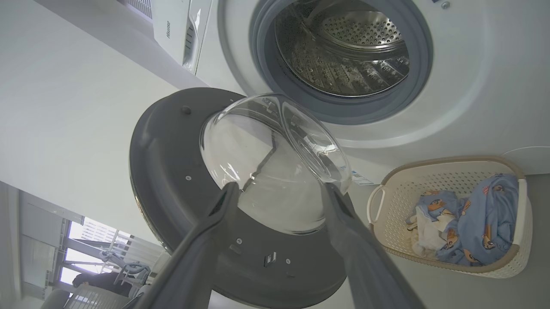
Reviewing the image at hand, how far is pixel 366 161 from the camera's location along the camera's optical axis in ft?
2.11

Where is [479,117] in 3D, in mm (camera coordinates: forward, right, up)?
(351, 359, 90)

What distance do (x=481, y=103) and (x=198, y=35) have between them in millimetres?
550

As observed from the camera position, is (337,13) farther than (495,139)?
Yes

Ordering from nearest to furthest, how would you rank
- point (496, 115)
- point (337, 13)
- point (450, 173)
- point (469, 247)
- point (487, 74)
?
1. point (487, 74)
2. point (496, 115)
3. point (469, 247)
4. point (450, 173)
5. point (337, 13)

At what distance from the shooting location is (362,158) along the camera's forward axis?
0.64 m

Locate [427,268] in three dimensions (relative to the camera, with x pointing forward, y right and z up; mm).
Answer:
(524, 395, -254)

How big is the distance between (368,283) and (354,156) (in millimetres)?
627

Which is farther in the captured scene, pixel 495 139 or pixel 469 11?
pixel 495 139

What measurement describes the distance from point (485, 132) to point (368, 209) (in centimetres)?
30.0

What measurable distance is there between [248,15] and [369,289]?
0.46m

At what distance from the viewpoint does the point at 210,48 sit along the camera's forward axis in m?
0.48

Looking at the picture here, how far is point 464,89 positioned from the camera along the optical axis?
13.21 inches

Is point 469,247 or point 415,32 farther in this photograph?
point 469,247

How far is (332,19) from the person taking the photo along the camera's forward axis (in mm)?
682

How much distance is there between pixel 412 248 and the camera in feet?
1.80

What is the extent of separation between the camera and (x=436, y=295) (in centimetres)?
47.9

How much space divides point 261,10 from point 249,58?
0.415 feet

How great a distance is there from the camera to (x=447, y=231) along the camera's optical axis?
1.469ft

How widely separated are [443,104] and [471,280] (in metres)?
0.39

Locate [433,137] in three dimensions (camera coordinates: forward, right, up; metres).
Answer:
(0.438, 0.341, 0.068)

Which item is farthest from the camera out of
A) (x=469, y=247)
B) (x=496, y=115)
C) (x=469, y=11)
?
(x=469, y=247)

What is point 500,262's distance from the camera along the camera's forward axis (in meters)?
0.32
